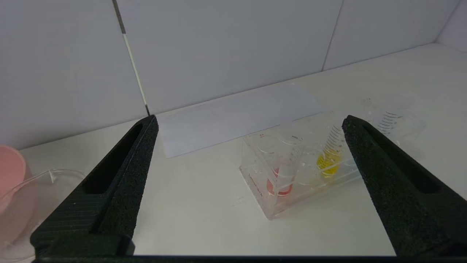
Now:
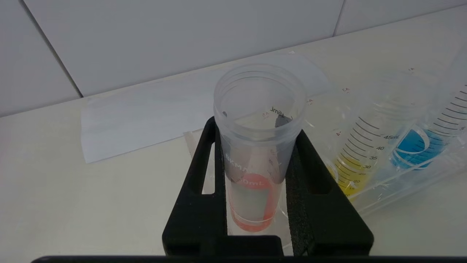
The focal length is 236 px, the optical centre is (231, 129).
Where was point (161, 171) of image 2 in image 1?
[218, 162]
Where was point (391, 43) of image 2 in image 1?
[362, 77]
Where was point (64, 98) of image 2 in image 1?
[140, 116]
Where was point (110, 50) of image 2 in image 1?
[176, 84]
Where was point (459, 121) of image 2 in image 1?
[385, 129]
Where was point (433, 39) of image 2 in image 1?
[391, 74]
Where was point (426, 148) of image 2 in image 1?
hidden
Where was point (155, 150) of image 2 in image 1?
[211, 149]
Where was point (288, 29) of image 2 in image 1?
[290, 68]
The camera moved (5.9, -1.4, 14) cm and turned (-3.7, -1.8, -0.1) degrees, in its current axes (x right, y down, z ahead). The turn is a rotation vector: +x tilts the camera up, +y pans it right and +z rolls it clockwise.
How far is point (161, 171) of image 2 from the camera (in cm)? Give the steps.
Same point in image 1: (218, 162)
Lens distortion: small
With the camera's turn undone = (218, 162) rotated by (3.7, 1.8, 0.1) degrees = (225, 147)
Shift in x = 225 - 161 = 64 px
Pixels from centre = 225 - 231 = -6 px
Depth = (focal length * move right - pixels from centre * move ahead) / shift = (236 * 5.9 - (-6) * 14) / 64 = (1392.4 - (-84)) / 64 = 1476.4 / 64 = 23.1 cm
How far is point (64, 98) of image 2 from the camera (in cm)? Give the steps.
Same point in image 1: (140, 116)
Lens distortion: small
With the camera's turn undone = (140, 116) rotated by (3.7, 1.8, 0.1) degrees = (148, 101)
Shift in x = 148 - 64 = 84 px
Pixels from centre = 148 - 231 = -83 px
Depth = (focal length * move right - pixels from centre * move ahead) / shift = (236 * 5.9 - (-83) * 14) / 84 = (1392.4 - (-1162)) / 84 = 2554.4 / 84 = 30.4 cm
